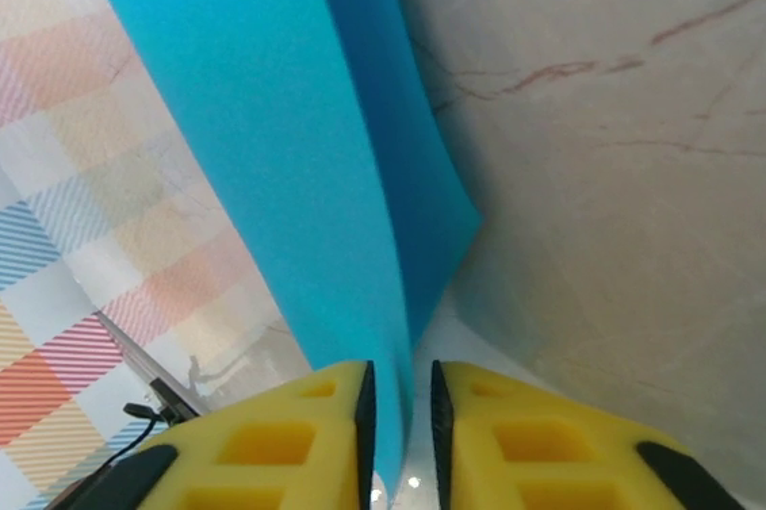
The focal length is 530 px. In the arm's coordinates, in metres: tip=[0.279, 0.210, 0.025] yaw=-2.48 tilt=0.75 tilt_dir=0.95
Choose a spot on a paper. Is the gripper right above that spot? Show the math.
Paper: pixel (279, 117)
Going straight down, the gripper lands at: (461, 326)
Offset right in the image ≈ -0.042 m
Offset up in the image ≈ 0.033 m
Image right, in the arm's axes = (cos(yaw), sin(yaw)) = (cos(-2.48), sin(-2.48)) = (-0.789, -0.614)
Image up, in the arm's axes = (-sin(yaw), cos(yaw)) = (0.614, -0.789)
Move = offset right * image right + offset up * image up = -0.042 * (-0.789, -0.614) + 0.033 * (0.614, -0.789) = (0.053, 0.000) m
Target = tip + move = (0.279, 0.210) + (0.053, 0.000) = (0.332, 0.210) m
Length of the move = sqrt(0.053^2 + 0.000^2) = 0.053 m
Lined up (within 0.02 m)? 0.053 >= 0.02, so no
